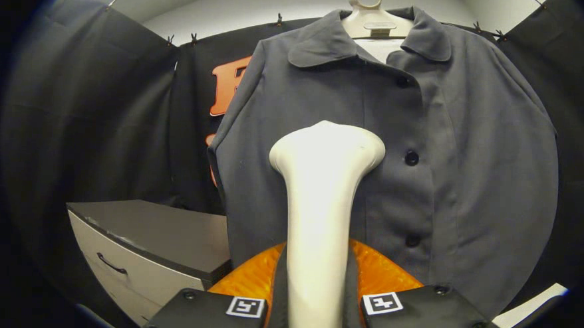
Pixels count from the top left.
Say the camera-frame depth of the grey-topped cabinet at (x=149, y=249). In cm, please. Approximately 25.3 cm.
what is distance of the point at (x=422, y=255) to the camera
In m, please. That's 0.172 m.
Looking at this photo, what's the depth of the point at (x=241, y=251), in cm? 20.8 cm.
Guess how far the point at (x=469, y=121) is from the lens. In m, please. Depth: 0.181 m.
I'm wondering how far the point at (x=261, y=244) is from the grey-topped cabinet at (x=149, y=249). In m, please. approx 0.196 m
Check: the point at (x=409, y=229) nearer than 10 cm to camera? no
